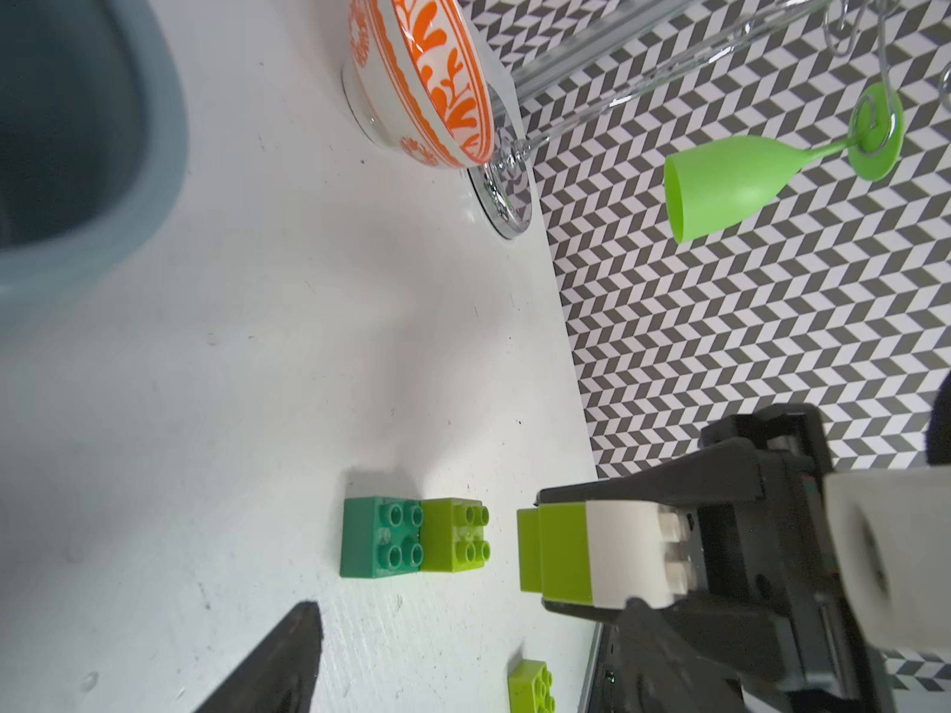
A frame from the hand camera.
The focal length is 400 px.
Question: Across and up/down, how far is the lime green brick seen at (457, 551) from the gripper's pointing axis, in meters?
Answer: Aligning the claw with the lime green brick seen at (457, 551) in the gripper's frame takes 0.003 m right and 0.066 m down.

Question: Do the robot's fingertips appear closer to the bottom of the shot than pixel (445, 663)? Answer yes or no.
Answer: No.

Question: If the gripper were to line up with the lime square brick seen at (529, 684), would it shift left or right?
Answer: It's right for the lime square brick seen at (529, 684).

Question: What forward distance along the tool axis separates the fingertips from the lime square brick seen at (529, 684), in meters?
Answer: Around 0.098 m to go.

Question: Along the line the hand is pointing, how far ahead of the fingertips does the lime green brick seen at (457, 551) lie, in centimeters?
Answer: Roughly 7.5 cm ahead of the tips.

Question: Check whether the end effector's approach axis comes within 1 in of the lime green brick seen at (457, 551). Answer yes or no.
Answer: No.

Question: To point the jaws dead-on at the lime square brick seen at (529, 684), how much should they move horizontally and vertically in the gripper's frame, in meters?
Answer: The in-plane displacement from the gripper axis to the lime square brick seen at (529, 684) amounts to 0.053 m right and 0.215 m down.

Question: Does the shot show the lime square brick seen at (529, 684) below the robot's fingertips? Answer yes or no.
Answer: Yes.

